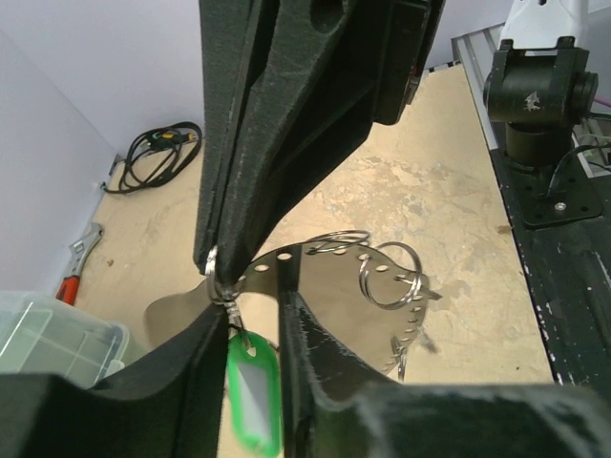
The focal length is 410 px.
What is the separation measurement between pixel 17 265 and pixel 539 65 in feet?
2.56

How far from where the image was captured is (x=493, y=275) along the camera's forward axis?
43.1cm

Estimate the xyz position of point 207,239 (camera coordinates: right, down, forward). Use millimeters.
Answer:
(-29, 3, 120)

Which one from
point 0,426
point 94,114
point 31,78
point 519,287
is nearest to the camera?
point 0,426

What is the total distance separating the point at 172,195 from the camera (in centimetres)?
73.4

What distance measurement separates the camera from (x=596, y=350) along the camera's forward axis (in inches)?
13.99

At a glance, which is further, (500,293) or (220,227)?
(500,293)

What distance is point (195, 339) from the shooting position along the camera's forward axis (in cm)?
9.7

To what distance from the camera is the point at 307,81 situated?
0.10 meters

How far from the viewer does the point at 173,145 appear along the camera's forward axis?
83.4 cm

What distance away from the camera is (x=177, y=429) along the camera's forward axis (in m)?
0.07

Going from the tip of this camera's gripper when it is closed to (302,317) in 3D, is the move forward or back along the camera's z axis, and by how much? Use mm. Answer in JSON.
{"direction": "back", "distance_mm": 29}

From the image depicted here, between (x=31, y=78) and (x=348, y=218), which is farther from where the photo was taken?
(x=31, y=78)

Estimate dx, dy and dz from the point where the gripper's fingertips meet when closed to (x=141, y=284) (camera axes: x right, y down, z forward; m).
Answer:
(-0.236, 0.061, 0.470)

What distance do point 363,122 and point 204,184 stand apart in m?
0.07

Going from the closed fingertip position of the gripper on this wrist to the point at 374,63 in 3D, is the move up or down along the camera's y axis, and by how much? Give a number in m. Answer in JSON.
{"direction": "up", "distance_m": 0.077}

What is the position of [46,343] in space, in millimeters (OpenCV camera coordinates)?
(-227, 100, 342)

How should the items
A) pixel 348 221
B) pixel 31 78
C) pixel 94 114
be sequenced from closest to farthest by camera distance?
pixel 348 221 → pixel 31 78 → pixel 94 114

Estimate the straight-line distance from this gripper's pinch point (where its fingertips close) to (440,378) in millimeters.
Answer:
303

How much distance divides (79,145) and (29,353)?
2.037 feet

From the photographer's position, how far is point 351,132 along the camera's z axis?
14.8cm

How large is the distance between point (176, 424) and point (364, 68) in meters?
0.11

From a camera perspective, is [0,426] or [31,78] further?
[31,78]

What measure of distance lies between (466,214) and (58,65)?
2.552ft

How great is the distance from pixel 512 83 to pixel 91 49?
2.322 ft

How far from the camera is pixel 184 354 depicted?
8.7 centimetres

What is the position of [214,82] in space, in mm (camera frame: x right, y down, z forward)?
(-24, -39, 108)
